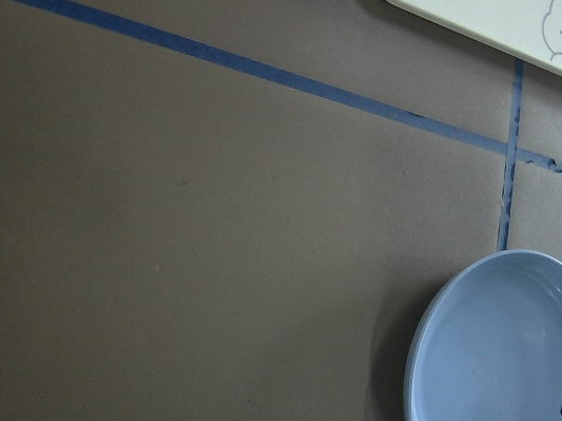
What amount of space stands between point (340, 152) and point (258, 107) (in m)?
0.064

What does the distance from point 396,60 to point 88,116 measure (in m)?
0.217

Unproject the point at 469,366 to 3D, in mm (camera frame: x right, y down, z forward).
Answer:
(142, 117, 364)

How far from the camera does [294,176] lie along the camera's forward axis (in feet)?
1.060

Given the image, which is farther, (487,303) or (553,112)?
(553,112)

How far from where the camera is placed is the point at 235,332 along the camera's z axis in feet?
0.990

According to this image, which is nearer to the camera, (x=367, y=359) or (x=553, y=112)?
(x=367, y=359)

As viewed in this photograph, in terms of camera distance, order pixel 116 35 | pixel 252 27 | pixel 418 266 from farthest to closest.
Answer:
pixel 418 266, pixel 252 27, pixel 116 35

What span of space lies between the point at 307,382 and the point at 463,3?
306mm

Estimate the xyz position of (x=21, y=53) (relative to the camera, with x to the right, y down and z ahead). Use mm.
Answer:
(-140, -85, 267)

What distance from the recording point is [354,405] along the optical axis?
330 mm

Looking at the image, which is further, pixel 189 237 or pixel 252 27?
pixel 252 27

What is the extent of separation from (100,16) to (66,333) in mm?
179

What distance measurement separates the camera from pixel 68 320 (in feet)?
0.878

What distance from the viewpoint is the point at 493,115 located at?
15.45 inches

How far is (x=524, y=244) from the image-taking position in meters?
0.397

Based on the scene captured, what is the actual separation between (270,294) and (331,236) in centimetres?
5.8

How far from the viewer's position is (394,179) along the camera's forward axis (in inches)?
13.91

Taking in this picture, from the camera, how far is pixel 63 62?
10.81 inches

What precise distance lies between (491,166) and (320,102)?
0.157m

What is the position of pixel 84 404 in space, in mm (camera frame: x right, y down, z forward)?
(-107, 106, 268)

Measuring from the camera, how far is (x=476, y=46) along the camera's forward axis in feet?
1.276

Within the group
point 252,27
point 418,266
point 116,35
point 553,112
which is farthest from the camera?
point 553,112
